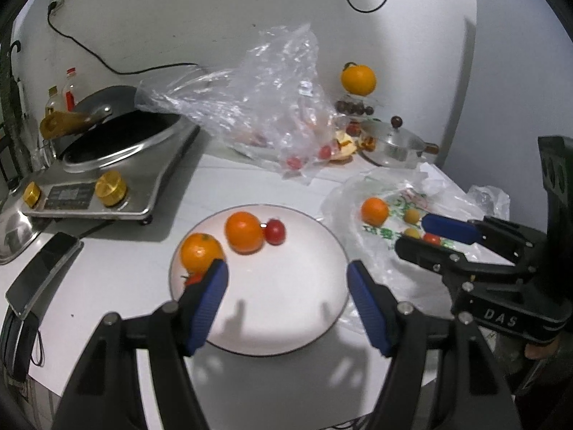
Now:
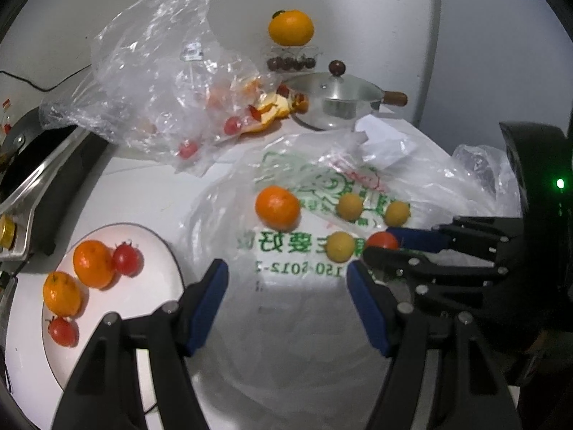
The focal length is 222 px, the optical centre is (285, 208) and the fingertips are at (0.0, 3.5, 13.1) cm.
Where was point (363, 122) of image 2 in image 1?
[423, 166]
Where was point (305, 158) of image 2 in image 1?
[386, 184]
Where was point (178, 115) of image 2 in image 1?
[292, 135]
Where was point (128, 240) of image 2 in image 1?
[277, 217]
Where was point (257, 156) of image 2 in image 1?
[359, 177]
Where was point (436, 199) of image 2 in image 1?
[461, 218]
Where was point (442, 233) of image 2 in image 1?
[477, 227]
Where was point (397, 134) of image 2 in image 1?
[439, 176]
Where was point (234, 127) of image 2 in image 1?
[328, 154]
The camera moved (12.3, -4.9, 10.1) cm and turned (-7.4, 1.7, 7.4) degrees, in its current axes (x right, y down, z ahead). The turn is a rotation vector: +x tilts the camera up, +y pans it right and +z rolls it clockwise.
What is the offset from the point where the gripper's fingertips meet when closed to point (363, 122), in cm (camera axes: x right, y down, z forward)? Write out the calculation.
Match in image 1: (423, 166)
Lens distortion: too large to triangulate
Depth by eye ~ 19.2 cm
Right of the camera ~ 7.5 cm
Down from the camera ~ -8.2 cm
Offset = (right, down, depth) - fingertips = (7.5, -8.2, 19.2) - (0.0, 3.5, 13.1) = (7.5, -11.7, 6.1) cm
Between the fingers? no
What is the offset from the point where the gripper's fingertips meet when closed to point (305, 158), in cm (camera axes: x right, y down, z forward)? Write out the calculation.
Match in image 1: (386, 184)
Lens distortion: too large to triangulate
Depth by eye ~ 20.4 cm
Right of the camera = (x - centre x) * depth / focal length = (305 - 285) * 20.4 / 222 = 1.8 cm
Down from the camera = (y - centre y) * depth / focal length = (158 - 208) * 20.4 / 222 = -4.6 cm
Offset = (right, down, depth) - fingertips = (1.8, -4.6, 20.4) - (0.0, 3.5, 13.1) = (1.8, -8.1, 7.3) cm
Between the fingers? no
